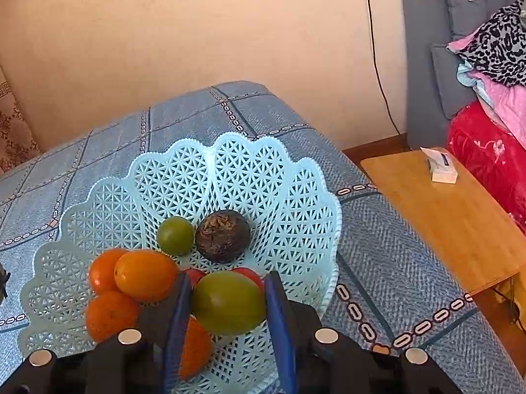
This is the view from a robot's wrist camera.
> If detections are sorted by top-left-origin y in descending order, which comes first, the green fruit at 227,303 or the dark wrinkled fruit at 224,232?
the green fruit
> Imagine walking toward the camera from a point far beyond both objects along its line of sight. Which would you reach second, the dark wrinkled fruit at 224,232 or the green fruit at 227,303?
the green fruit
